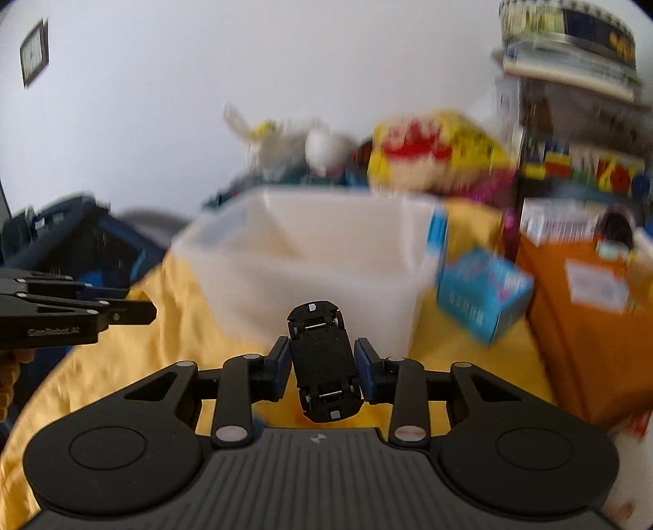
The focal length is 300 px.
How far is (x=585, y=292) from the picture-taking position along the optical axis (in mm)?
225

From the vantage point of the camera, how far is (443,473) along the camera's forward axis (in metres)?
0.045

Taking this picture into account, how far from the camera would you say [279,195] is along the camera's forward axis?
0.413 meters

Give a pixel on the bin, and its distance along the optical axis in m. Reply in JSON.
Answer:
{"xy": [309, 277], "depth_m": 0.232}

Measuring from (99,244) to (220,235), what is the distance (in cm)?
87.6

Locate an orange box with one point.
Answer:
(583, 326)

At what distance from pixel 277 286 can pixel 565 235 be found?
361 mm

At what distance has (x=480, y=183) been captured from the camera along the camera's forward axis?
432 mm

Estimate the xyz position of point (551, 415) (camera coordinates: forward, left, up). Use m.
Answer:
(0.052, -0.055, -0.034)

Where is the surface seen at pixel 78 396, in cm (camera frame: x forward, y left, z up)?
(28.0, 32.6, -16.4)

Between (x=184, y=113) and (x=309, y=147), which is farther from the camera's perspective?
(x=184, y=113)

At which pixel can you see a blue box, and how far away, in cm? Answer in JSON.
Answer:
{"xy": [483, 294], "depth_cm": 30.7}

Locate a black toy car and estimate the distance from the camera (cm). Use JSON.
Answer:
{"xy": [322, 359], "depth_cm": 13.1}

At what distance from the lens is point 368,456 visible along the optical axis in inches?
1.97

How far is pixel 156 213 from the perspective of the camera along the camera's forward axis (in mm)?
967

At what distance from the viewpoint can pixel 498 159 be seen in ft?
1.293

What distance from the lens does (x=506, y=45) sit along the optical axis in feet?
1.095

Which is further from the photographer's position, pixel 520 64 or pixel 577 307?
pixel 520 64

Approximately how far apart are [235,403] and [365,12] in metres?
0.741

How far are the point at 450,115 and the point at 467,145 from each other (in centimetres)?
11.3

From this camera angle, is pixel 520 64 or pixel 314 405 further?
pixel 520 64
